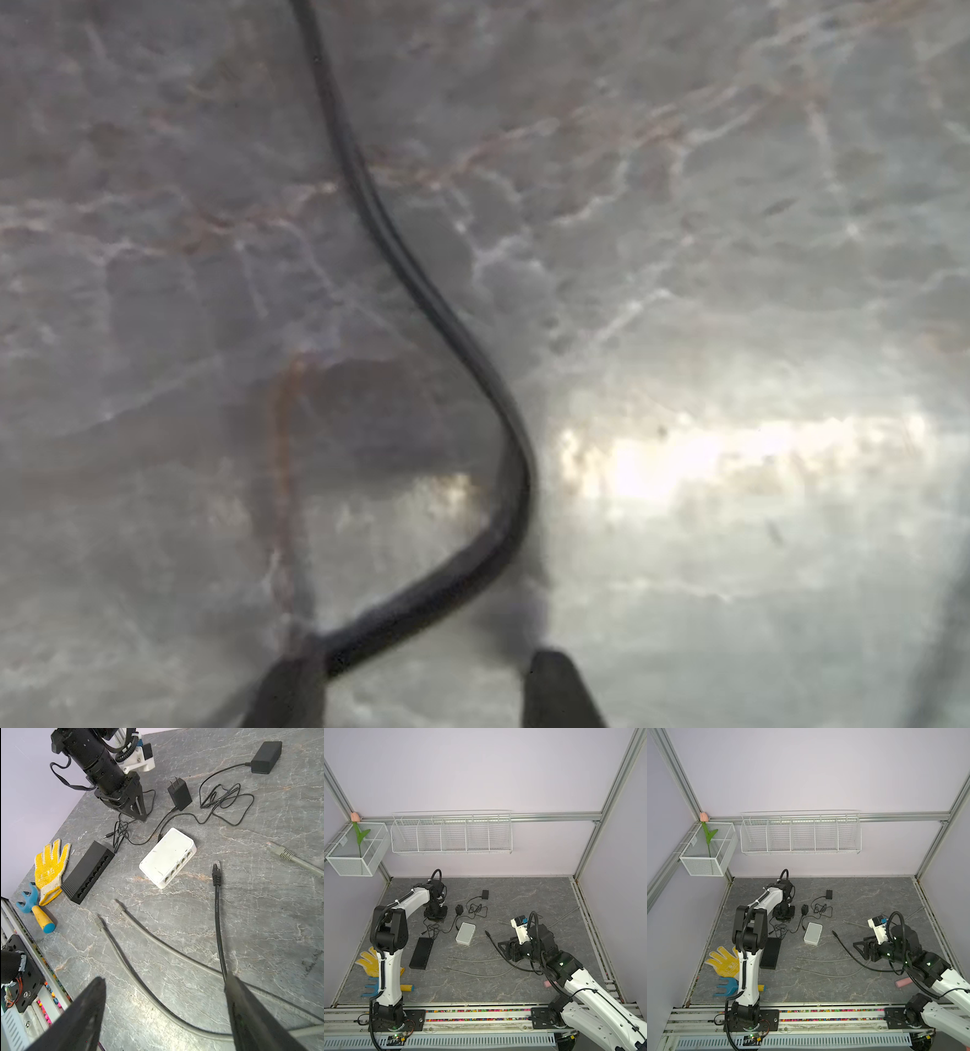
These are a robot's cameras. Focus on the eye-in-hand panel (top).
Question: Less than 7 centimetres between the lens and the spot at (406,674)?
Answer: no

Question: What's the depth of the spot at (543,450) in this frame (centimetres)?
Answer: roughly 9.2 centimetres

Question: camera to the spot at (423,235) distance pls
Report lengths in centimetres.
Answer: roughly 7.9 centimetres

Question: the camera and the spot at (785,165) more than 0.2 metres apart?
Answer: no

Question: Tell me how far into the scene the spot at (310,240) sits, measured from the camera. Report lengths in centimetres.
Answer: roughly 7.8 centimetres

